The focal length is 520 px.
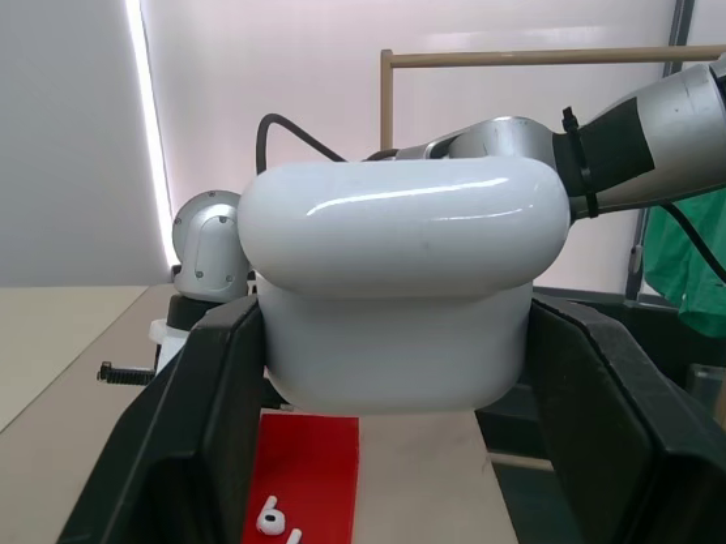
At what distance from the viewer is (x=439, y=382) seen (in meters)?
0.093

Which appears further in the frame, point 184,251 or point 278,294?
point 184,251

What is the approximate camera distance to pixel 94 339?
21.21 inches

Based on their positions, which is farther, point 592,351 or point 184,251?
point 184,251

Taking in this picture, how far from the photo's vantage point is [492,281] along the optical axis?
3.15 inches

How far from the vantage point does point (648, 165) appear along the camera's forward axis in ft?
0.918

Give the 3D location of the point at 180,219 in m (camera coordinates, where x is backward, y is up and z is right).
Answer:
(-0.328, 0.034, -0.117)

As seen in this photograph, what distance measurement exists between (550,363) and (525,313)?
0.40 inches

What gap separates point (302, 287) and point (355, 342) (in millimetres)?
16

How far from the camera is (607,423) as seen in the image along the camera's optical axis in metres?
0.067

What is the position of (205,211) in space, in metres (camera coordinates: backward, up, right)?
(-0.322, 0.038, -0.099)

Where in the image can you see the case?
[402, 282]

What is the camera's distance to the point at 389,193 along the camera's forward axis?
0.077m

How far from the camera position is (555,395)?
0.085 metres

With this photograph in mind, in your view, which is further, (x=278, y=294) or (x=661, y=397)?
(x=278, y=294)

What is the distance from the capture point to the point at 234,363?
77 mm
